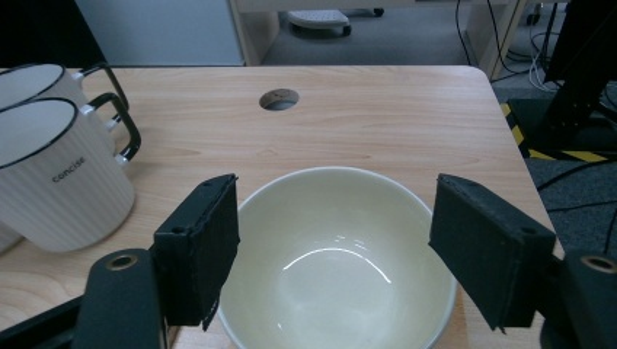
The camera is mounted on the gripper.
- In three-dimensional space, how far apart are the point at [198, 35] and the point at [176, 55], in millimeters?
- 184 mm
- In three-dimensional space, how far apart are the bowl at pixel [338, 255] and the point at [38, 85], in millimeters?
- 323 mm
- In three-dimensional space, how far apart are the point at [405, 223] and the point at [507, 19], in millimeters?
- 1420 mm
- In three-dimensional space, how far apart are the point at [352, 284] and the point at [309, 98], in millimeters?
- 245 mm
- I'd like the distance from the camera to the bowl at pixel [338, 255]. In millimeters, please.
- 214 mm
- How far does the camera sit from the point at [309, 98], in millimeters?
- 384 mm
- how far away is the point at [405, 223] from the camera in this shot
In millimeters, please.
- 186 mm
